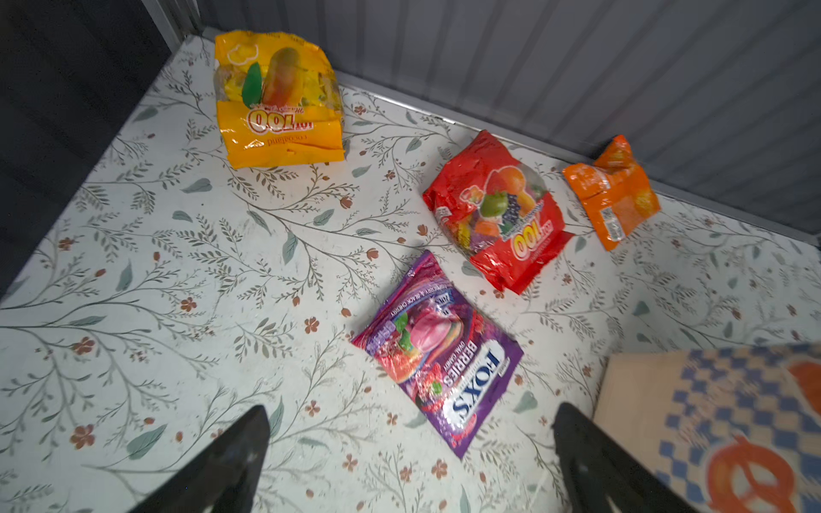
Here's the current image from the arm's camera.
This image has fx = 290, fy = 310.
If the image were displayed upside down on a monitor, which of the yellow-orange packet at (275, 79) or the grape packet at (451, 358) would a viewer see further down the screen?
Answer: the yellow-orange packet
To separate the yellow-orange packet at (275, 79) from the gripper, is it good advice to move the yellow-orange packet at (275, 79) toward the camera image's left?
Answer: yes
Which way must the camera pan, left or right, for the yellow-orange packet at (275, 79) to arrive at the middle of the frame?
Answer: left
